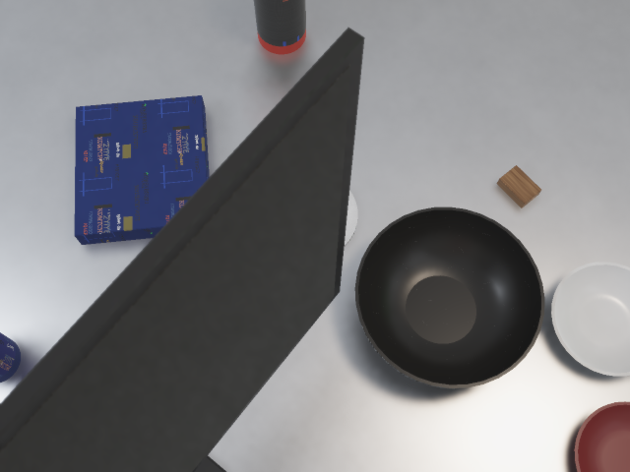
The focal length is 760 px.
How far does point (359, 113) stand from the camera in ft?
2.707

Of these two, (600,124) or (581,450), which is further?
(600,124)

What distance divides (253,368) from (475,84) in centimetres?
47.2

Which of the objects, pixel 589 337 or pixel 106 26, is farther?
pixel 106 26

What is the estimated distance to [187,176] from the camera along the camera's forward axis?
76.8cm

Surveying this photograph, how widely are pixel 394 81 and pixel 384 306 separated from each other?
26.3cm

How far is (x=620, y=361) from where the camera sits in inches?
28.17

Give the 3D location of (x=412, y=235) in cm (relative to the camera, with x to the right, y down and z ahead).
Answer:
(9.6, 0.0, 74.3)

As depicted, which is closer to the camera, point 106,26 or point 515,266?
point 515,266

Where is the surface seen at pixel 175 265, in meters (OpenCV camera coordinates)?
(-0.051, 0.011, 0.278)

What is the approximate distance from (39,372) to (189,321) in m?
0.089

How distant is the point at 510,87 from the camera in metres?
0.837

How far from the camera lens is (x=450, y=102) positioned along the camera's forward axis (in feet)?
2.723

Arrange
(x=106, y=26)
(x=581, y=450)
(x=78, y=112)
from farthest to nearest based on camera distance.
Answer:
(x=106, y=26)
(x=78, y=112)
(x=581, y=450)

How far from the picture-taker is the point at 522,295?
719mm

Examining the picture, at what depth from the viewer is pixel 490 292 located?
74.2cm

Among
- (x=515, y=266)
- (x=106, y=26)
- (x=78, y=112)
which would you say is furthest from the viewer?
(x=106, y=26)

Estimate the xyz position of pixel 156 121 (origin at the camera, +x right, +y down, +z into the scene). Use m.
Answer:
(-0.166, -0.120, 0.791)

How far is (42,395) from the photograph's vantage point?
251 millimetres

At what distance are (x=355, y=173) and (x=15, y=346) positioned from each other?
37.8 centimetres

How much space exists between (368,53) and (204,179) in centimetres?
24.4

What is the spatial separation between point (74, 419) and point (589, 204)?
24.89 inches

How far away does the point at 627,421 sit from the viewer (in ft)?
2.288
